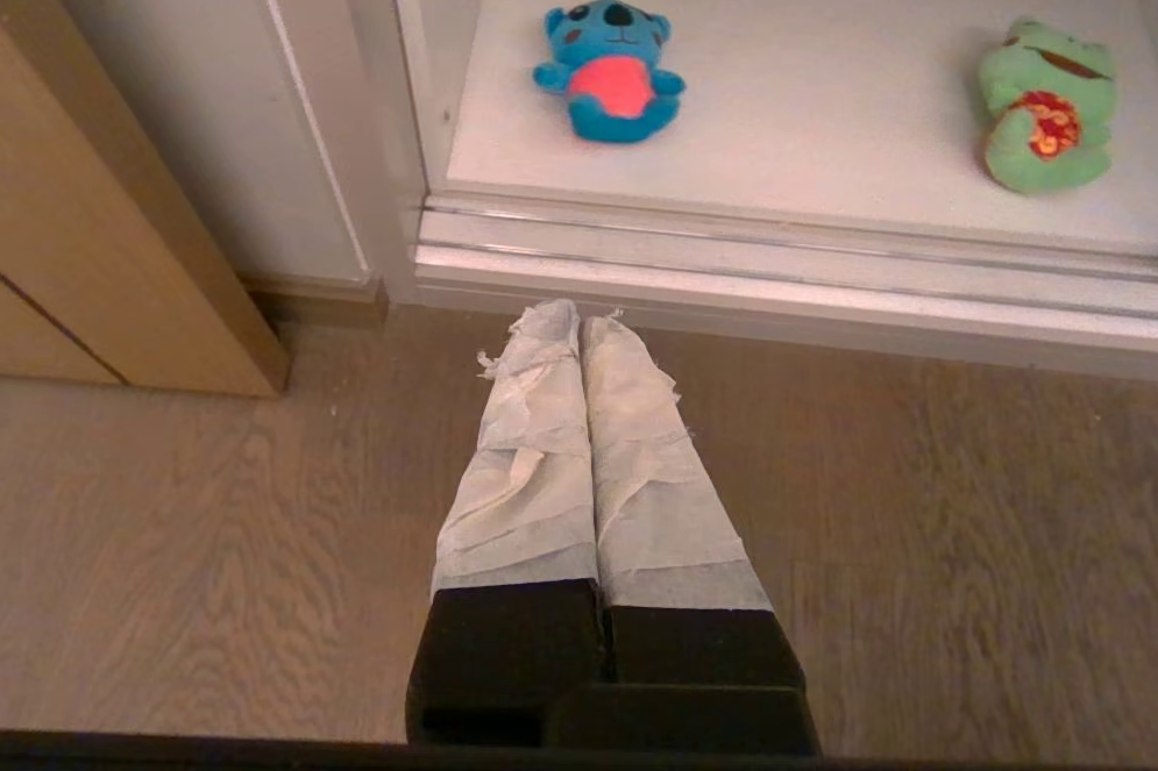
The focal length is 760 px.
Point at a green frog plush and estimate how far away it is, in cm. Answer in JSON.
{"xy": [1050, 71], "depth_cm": 74.3}
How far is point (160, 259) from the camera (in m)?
0.536
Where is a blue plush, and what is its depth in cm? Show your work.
Location: (605, 36)
Opposite edges: (590, 2), (623, 142)
Size in pixels = √((623 − 590)² + (142 − 2)²) = 144 px
True size ≈ 15.3 cm
Depth = focal length × true size / size in pixels = 760 × 15.3 / 144 = 80.8 cm
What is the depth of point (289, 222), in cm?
68.1
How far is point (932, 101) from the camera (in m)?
0.826
